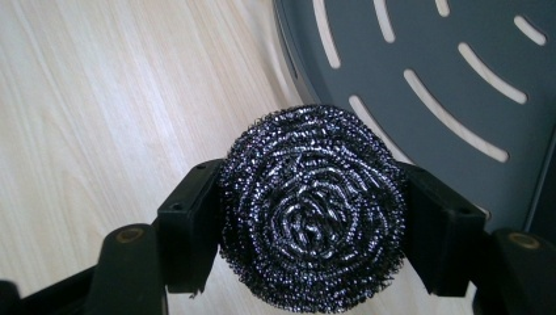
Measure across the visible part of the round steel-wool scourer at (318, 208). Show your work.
True span ≈ 4.5 cm
Endpoints: (223, 208), (405, 208)
Span in the image = 405 − 223 = 182 px
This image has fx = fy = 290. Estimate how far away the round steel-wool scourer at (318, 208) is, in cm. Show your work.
Depth = focal length × true span ÷ span in the image = 290 × 4.5 ÷ 182 = 7.2 cm
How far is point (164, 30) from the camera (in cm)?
19.3
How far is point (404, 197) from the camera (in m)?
0.072
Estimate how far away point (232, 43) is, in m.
0.192
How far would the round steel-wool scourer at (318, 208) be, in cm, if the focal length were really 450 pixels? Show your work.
Depth = focal length × true span ÷ span in the image = 450 × 4.5 ÷ 182 = 11.1 cm
